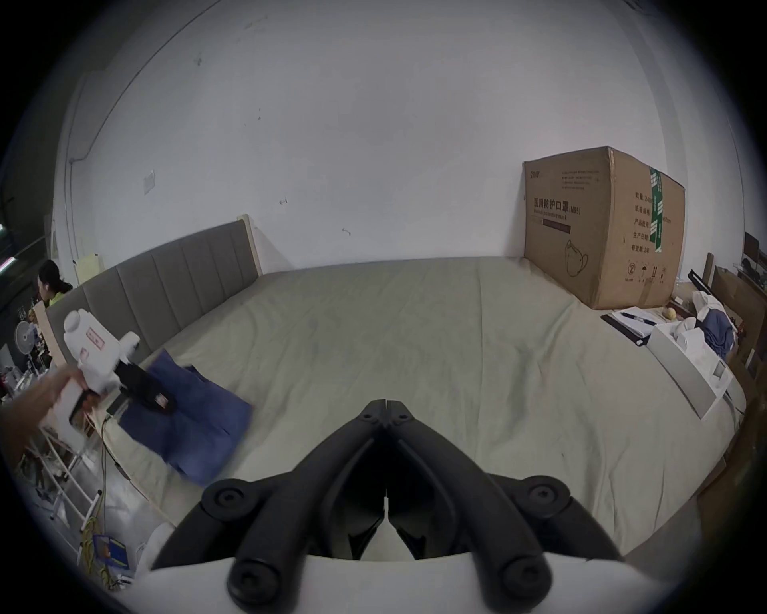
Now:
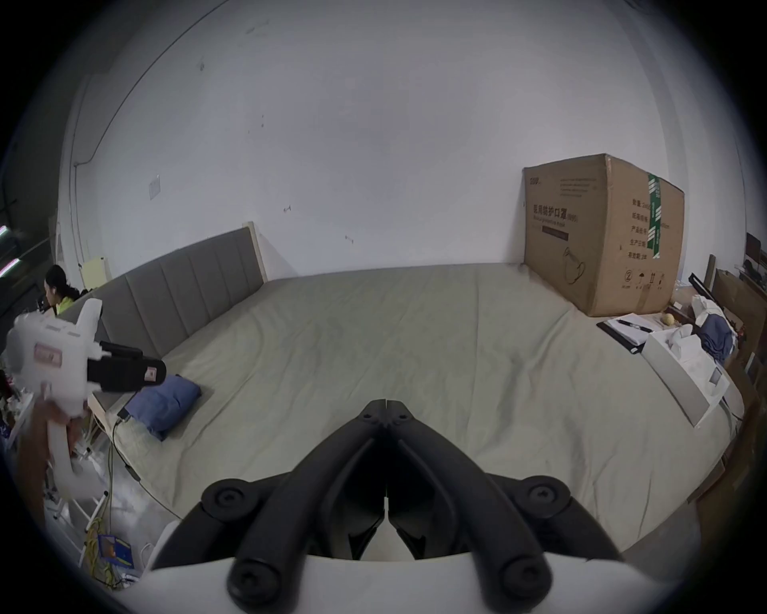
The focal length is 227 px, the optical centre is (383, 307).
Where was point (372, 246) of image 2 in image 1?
[369, 238]
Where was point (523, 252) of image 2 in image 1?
[523, 246]
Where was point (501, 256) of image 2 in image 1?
[501, 250]
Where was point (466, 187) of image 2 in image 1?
[466, 180]
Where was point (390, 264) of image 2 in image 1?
[388, 257]
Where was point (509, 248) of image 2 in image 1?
[509, 241]
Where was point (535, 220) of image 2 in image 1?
[536, 213]
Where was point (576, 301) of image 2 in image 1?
[579, 294]
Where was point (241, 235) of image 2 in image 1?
[236, 228]
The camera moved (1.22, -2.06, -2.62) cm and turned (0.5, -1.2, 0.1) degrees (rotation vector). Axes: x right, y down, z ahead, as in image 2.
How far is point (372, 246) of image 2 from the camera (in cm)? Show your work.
Match in image 1: (369, 238)
Lens distortion: small
With the camera's turn undone = (369, 238) rotated by (-0.5, 1.2, -0.1) degrees = (374, 240)
Disparity in y = 240 − 246 = -6 px, too small to triangulate
Depth by eye ≈ 115.2 cm
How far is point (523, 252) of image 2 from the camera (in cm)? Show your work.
Match in image 1: (523, 246)
Lens distortion: too large to triangulate
Depth by eye ≈ 103.6 cm
